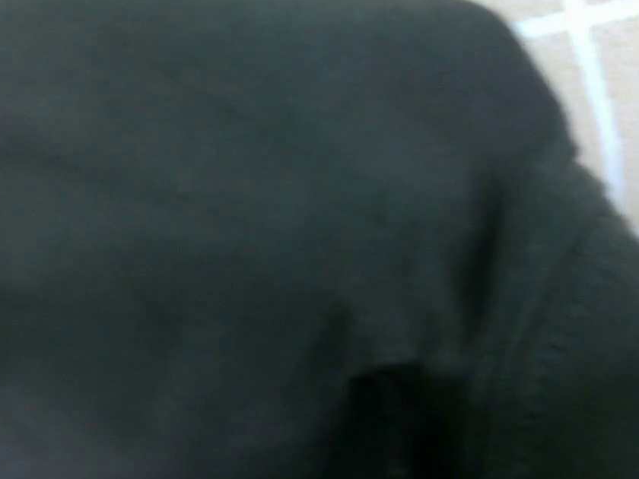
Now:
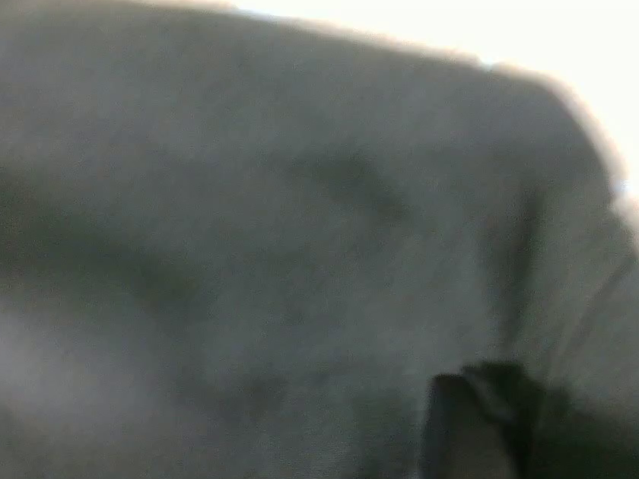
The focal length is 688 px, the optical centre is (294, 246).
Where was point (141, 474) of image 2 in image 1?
out of view
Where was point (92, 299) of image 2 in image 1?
out of view
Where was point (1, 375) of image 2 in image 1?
out of view
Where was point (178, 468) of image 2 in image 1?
out of view
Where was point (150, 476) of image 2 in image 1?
out of view
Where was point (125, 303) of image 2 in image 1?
out of view
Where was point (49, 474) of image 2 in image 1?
out of view
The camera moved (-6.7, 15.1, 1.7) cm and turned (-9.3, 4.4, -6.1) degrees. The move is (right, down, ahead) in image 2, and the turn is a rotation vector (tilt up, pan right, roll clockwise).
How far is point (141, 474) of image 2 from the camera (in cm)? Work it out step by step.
Match in image 1: out of view, so can't triangulate
Depth by eye ≈ 14.6 cm
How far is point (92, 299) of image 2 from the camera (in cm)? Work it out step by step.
Match in image 1: out of view, so can't triangulate
Depth by eye ≈ 14.7 cm
